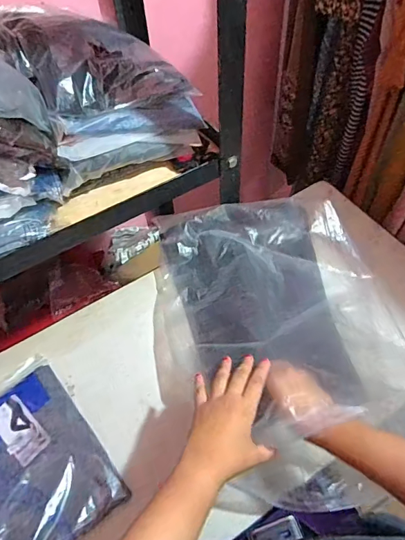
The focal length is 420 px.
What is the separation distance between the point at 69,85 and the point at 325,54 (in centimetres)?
66.8

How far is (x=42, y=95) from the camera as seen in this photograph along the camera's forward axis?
25.11 inches

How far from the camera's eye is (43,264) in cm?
115.5

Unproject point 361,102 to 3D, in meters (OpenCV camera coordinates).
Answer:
(0.394, -0.416, 1.016)

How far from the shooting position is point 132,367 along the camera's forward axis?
0.765 metres

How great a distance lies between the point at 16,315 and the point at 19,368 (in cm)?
47.0

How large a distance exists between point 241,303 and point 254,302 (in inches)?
0.87

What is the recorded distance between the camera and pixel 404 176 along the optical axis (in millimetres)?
936

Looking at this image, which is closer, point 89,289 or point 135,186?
point 135,186

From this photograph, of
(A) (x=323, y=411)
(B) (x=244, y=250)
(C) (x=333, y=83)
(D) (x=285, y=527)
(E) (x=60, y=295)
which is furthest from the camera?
(E) (x=60, y=295)

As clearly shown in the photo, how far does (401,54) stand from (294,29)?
1.017 ft

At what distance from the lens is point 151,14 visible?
821mm

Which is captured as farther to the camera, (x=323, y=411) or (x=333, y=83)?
(x=333, y=83)

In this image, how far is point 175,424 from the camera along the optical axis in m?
0.697

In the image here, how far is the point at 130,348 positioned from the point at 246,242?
30.4cm

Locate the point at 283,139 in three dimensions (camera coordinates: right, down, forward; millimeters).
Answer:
(241, -391, 1223)

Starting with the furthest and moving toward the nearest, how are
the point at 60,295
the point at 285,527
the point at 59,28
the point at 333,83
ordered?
the point at 60,295 → the point at 333,83 → the point at 59,28 → the point at 285,527

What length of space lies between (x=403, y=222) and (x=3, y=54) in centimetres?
90.3

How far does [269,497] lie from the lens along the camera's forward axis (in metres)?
0.609

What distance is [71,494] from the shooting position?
637 mm

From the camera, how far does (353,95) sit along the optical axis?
1.023 meters

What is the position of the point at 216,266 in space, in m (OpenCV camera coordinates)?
(0.026, -0.009, 0.818)

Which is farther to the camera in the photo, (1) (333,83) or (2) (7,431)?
(1) (333,83)
